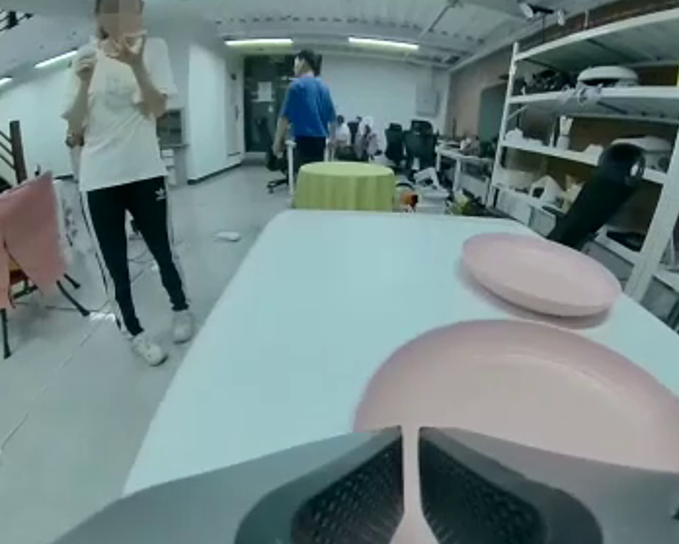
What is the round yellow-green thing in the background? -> It is a round table that looks covered with a cloth.
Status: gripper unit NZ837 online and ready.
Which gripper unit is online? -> NZ837
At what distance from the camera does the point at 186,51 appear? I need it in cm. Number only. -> 426
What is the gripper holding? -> Nothing clearly visible
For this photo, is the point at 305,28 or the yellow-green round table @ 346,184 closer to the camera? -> yellow-green round table @ 346,184
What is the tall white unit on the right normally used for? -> Storing things on shelves
